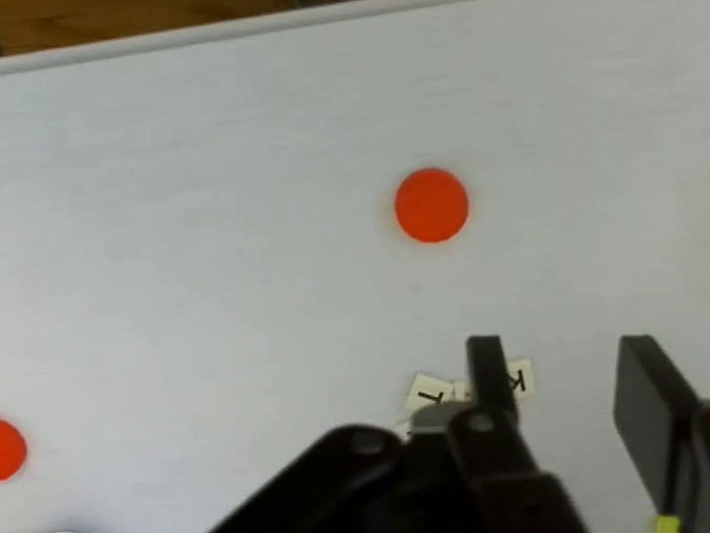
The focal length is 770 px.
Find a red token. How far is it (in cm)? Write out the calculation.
Position in the image: (428, 201)
Endpoints: (394, 205), (468, 205)
Size in the image = 468 - 394 = 74 px
Physical size ≈ 3.2 cm
Distance = focal length * physical size / size in the image = 770 * 3.2 / 74 = 33.3 cm
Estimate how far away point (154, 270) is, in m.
0.347
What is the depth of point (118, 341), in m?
0.359
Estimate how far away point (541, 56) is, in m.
0.321
